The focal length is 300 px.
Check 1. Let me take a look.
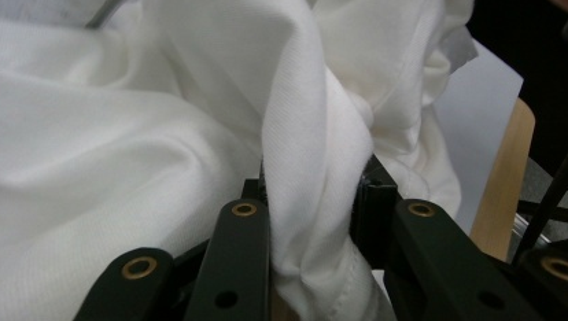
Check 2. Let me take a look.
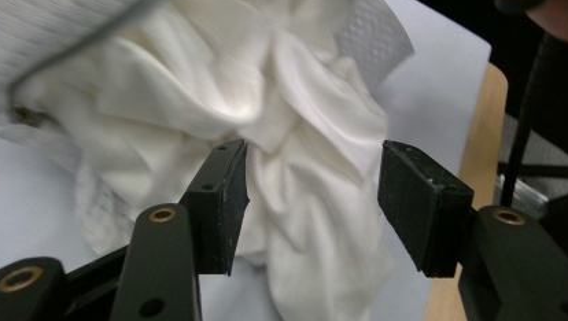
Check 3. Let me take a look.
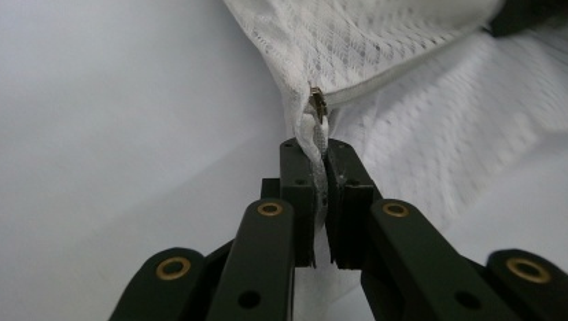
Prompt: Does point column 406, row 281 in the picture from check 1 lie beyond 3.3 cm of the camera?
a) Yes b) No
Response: a

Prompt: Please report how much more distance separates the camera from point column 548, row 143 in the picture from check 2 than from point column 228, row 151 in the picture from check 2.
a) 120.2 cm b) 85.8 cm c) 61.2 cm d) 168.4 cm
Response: a

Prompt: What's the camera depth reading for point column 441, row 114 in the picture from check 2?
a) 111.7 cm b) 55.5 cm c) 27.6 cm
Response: c

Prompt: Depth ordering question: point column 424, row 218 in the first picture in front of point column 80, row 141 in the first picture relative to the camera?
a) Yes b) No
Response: a

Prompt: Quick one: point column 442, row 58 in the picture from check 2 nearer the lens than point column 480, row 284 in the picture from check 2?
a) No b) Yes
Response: a

